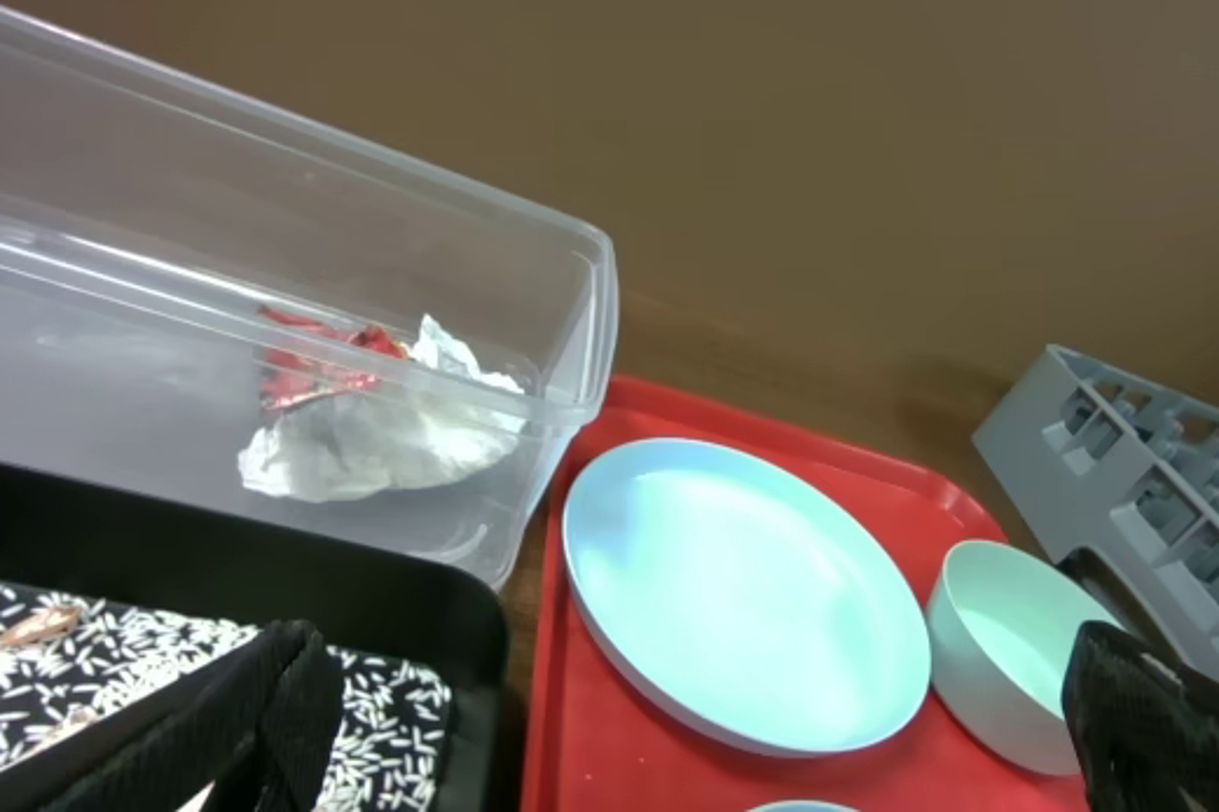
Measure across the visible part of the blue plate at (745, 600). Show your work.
True span ~ 18.0 cm
Edges: (573, 488), (914, 715)
Span in the image = sqrt((914 - 573)**2 + (715 - 488)**2) = 410 px
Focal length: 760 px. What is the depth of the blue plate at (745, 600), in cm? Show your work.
Distance = focal length * true span / span in the image = 760 * 18.0 / 410 = 33.4 cm
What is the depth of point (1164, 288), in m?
0.678
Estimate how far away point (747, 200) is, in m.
0.595
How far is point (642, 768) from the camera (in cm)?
27.0
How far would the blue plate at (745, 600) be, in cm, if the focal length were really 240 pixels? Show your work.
Distance = focal length * true span / span in the image = 240 * 18.0 / 410 = 10.5 cm
